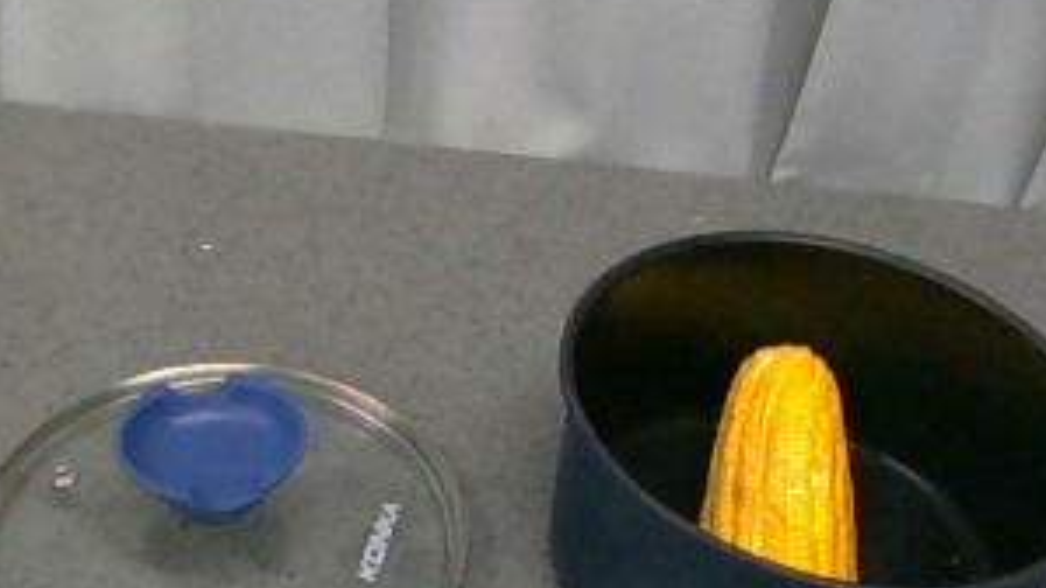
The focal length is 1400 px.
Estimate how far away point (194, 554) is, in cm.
48.0
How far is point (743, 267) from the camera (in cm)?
51.2
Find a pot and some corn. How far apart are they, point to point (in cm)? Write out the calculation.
Pot: at (981, 435), depth ≈ 49.0 cm
Corn: at (778, 491), depth ≈ 42.5 cm
Difference across the image ≈ 8.9 cm
Depth difference = 49.0 − 42.5 = 6.5 cm
Distance = √(difference across the image² + depth difference²) = √(8.9² + 6.5²) = 11.0 cm
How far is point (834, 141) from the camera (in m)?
0.70
